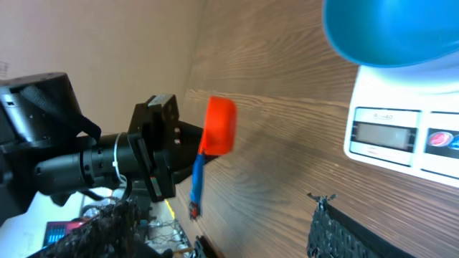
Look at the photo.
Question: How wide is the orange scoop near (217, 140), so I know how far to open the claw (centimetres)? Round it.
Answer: About 3 centimetres

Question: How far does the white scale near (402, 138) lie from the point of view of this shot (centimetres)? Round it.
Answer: About 23 centimetres

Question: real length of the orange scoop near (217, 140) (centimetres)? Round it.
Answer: About 6 centimetres

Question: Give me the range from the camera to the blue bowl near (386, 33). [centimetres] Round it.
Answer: About 24 centimetres

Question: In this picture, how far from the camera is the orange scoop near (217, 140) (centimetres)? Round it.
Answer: About 23 centimetres

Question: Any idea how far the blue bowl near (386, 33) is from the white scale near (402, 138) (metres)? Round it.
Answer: About 0.11 metres

